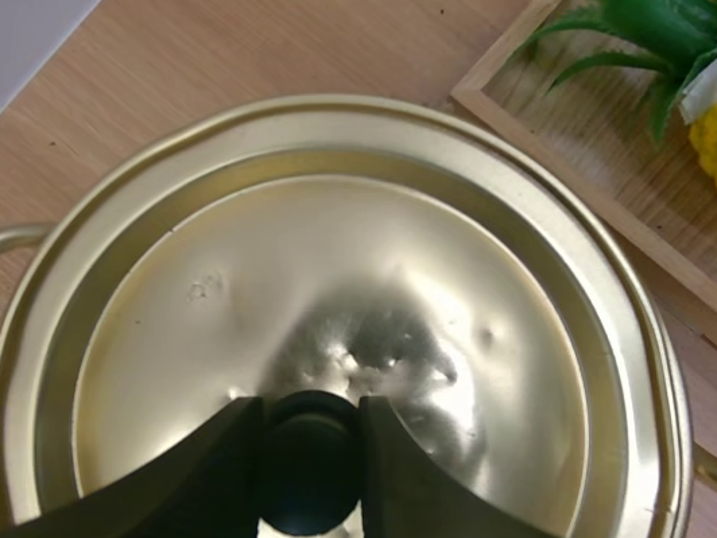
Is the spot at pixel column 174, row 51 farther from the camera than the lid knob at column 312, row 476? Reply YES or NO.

YES

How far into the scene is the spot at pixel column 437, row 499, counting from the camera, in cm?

About 7.4 cm from the camera.

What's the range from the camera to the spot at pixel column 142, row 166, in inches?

Roughly 5.4 in from the viewpoint.

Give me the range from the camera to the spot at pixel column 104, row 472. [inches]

The depth is 5.5 in.

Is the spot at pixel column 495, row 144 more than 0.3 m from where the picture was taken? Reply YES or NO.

NO

